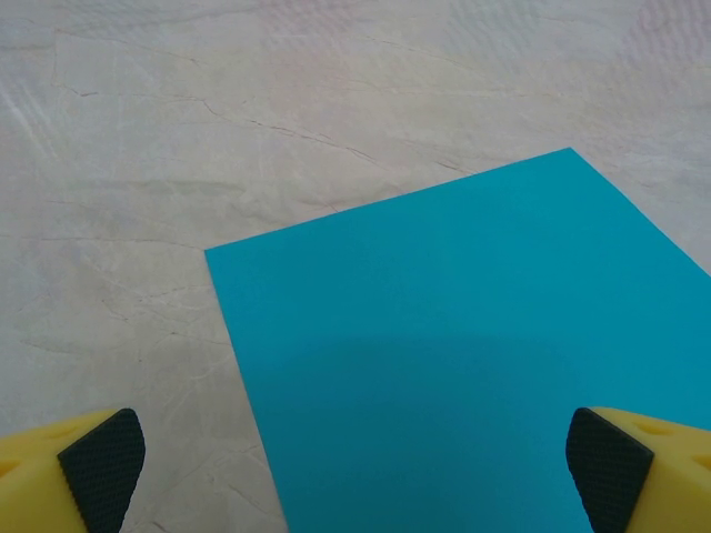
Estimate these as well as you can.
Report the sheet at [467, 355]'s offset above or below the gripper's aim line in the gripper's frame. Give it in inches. Down: 1 inch
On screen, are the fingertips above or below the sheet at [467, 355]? Below
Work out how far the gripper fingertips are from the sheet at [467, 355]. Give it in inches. Around 3 inches
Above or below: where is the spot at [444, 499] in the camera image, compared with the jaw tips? Below
